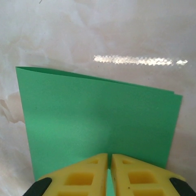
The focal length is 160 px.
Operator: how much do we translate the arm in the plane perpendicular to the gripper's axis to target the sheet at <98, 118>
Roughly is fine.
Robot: It needs 0 inches left and 1 inch up.
